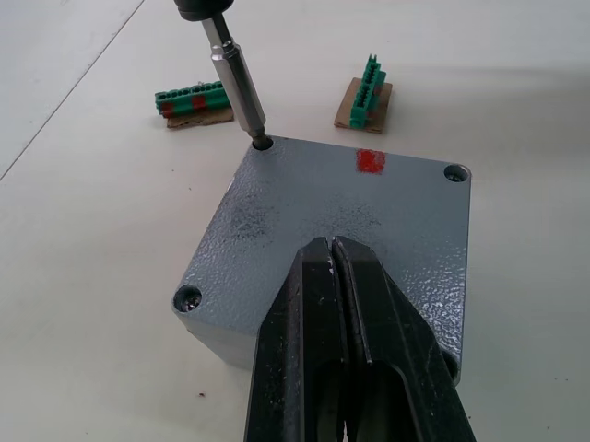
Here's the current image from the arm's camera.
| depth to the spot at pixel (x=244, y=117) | 11.0 centimetres |
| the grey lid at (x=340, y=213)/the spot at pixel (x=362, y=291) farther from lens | the grey lid at (x=340, y=213) |
